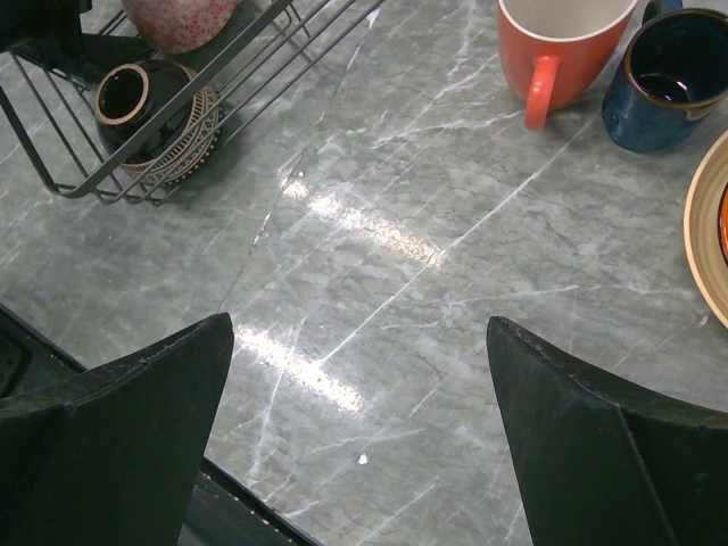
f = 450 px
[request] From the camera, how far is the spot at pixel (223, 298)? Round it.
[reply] approximately 40cm
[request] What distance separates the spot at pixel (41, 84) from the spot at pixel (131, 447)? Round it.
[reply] approximately 58cm
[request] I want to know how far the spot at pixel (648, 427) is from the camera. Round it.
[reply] approximately 6cm
